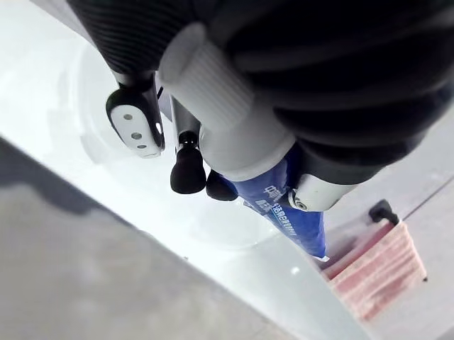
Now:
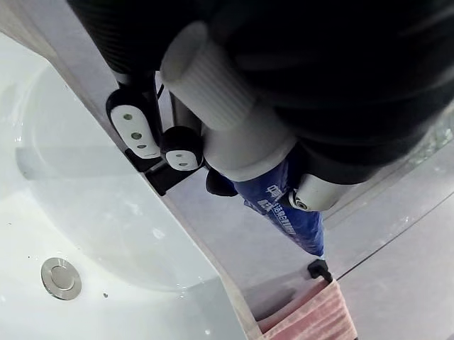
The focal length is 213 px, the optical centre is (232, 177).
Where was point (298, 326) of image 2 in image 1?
[364, 271]
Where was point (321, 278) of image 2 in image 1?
[385, 221]
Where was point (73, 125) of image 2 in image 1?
hidden
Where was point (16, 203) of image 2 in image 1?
[96, 186]
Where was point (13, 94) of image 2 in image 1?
[63, 79]
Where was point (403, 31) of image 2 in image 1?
on the gripper
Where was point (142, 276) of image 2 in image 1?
[216, 238]
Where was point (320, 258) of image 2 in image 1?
[384, 200]
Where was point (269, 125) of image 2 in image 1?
on the gripper
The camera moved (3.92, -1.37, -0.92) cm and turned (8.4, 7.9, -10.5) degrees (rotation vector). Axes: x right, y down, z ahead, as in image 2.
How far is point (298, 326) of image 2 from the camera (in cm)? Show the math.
Same point in image 1: (364, 271)
Lens distortion: small
Corrected for the turn = (364, 271) rotated by (-8.4, -7.9, 10.5) degrees = (314, 324)
Disparity in x = 314 - 298 = 16 px
Pixels from centre = 314 - 232 = 82 px
Depth = (focal length · move right - pixels from centre · move ahead) / disparity = (213 · 3.92 - 82 · (-0.92)) / 16 = (834.96 - (-75.44)) / 16 = 910.4 / 16 = 56.9 cm
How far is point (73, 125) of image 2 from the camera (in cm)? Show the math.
Same point in image 1: hidden, so can't triangulate
Estimated depth ≈ 24.1 cm
